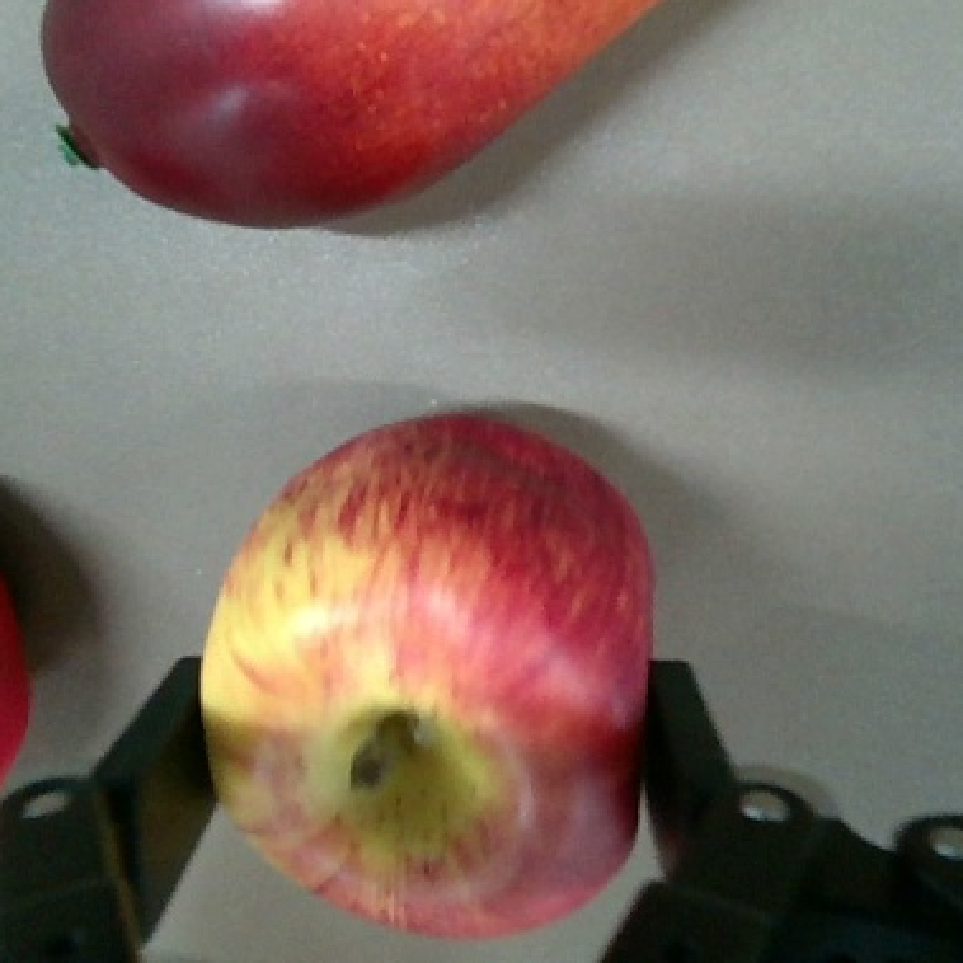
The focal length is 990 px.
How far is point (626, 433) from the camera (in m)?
0.18
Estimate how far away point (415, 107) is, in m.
0.14
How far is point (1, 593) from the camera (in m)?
0.19
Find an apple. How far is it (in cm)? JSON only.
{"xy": [425, 656], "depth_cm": 12.3}
